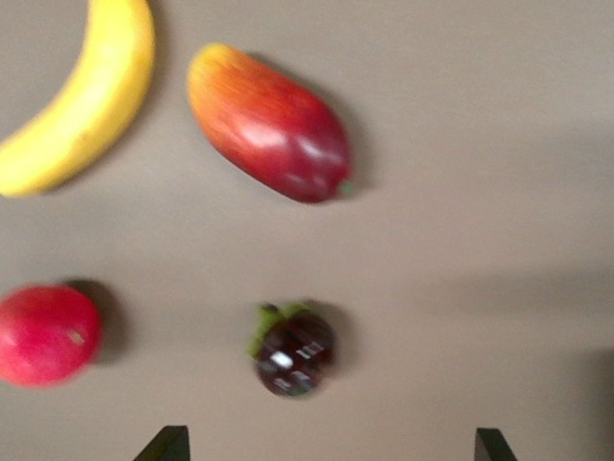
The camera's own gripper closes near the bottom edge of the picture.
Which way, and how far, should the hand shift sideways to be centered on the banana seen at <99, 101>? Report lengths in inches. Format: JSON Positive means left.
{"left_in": 6.4}
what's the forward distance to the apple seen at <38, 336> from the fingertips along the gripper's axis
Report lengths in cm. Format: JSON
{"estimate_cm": 17.2}
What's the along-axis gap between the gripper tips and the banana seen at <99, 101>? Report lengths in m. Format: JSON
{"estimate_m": 0.166}
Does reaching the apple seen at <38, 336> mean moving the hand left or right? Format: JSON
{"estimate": "left"}
